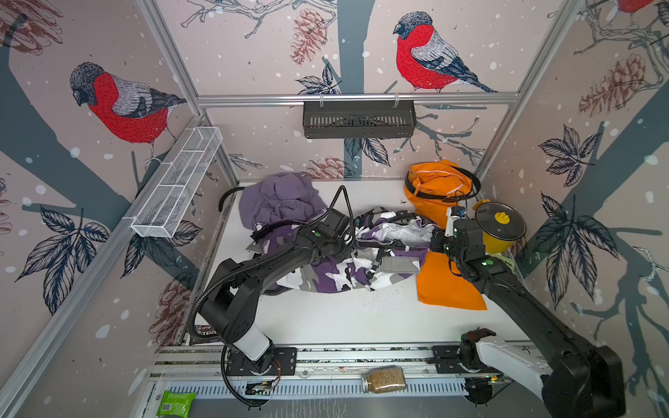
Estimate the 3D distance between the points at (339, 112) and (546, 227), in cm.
80.5
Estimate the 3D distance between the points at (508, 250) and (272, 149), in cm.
109.6
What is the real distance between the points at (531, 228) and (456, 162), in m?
0.46
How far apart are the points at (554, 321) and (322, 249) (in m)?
0.47
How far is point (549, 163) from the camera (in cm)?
79.4
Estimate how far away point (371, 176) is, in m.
1.27
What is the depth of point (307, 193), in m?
1.11
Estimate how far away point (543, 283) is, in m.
0.85
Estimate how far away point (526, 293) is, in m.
0.51
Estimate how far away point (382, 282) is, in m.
0.84
